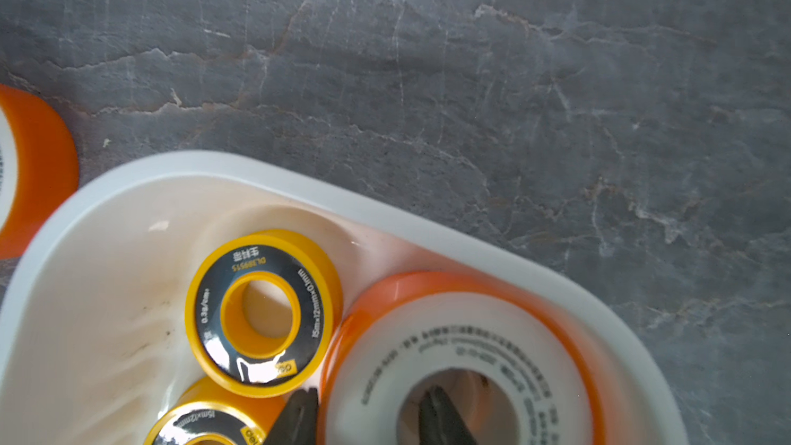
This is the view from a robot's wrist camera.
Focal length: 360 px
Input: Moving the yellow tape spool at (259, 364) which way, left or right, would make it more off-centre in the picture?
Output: left
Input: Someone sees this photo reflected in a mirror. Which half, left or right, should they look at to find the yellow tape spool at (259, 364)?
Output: right
